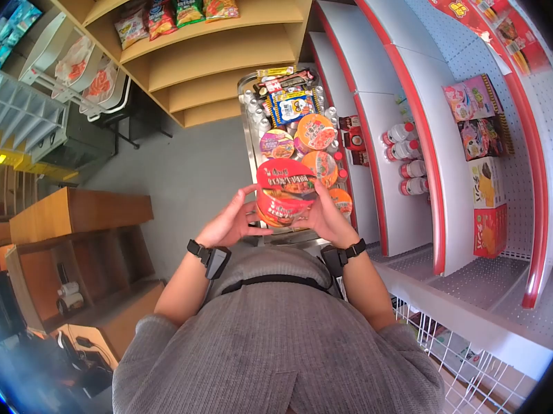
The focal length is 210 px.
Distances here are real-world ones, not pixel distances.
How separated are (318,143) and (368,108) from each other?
1.011 ft

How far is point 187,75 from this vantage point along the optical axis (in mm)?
1057

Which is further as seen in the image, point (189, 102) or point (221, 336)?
point (189, 102)

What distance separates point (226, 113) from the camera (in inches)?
59.86

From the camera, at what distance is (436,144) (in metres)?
0.428

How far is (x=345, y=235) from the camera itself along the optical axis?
1.438 feet

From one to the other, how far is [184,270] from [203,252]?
0.057 m

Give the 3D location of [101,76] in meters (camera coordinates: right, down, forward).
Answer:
(-0.902, -0.686, 0.654)

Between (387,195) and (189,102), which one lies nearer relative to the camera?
(387,195)

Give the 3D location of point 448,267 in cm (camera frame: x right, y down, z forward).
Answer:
(47.7, 16.7, 42.5)

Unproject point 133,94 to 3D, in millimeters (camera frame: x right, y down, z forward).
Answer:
(-858, -687, 941)

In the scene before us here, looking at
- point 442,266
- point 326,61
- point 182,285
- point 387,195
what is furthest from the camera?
point 326,61

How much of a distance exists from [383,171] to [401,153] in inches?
4.16

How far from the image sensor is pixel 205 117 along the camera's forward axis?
1518 millimetres

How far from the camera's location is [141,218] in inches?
52.70

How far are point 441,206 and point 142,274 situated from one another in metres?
1.758

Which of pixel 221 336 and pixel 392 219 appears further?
pixel 392 219

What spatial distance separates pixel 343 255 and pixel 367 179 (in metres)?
0.738

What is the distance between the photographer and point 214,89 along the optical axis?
1.316 m

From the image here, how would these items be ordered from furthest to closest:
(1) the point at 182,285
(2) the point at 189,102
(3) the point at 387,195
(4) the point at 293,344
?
(2) the point at 189,102, (3) the point at 387,195, (1) the point at 182,285, (4) the point at 293,344

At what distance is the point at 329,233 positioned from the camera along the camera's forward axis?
0.460 m

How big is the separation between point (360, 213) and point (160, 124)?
1.562 m

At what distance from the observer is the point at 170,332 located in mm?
294
